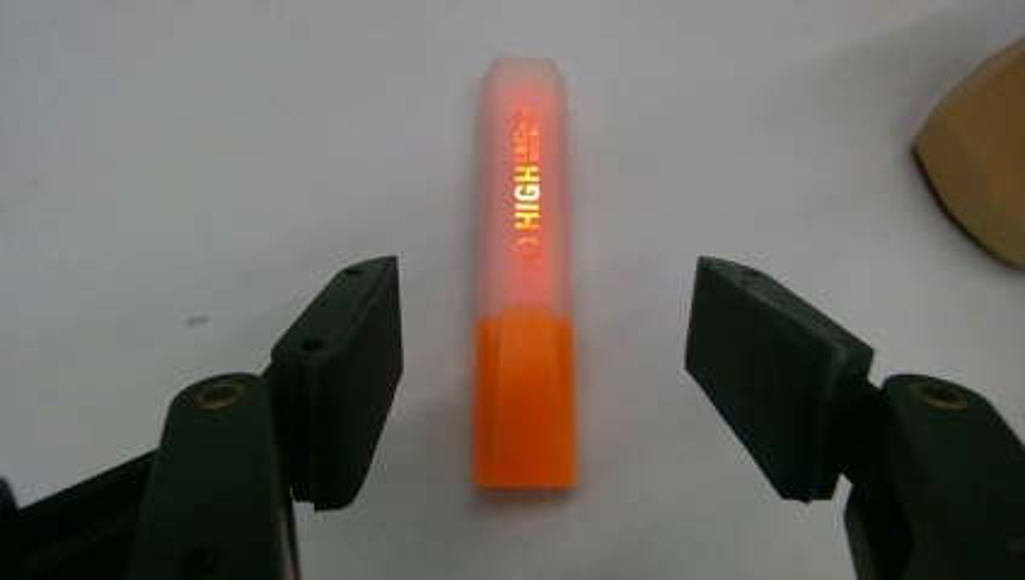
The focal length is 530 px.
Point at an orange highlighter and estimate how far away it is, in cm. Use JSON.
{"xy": [525, 421], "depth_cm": 12.1}
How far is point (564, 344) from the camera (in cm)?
12.8
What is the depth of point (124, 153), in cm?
15.1
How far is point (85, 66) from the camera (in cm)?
16.0
